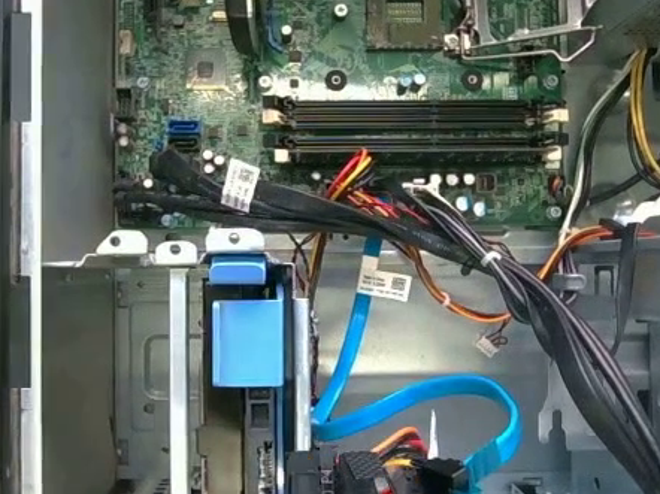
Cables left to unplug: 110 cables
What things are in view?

An open computer case with a green circuit board, memory slots, black cable bundles, a flat blue cable and a blue plastic drive bracket.

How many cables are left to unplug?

110 cables

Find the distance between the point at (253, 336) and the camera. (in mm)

It's 179 millimetres away.

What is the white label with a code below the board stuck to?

The flat blue cable.

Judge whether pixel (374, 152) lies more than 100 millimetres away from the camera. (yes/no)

Yes

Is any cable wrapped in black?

Yes, several are.

